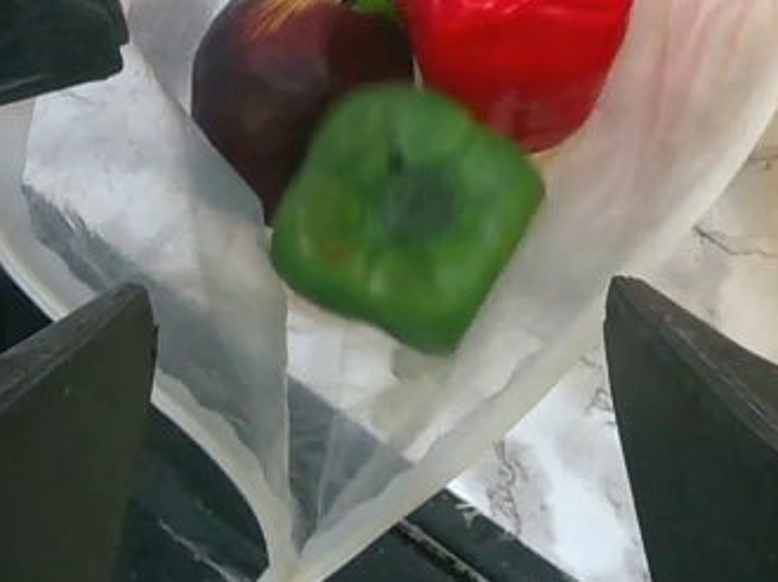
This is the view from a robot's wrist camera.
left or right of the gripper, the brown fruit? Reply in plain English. Left.
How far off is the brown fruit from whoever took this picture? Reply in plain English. It's about 0.284 meters away.
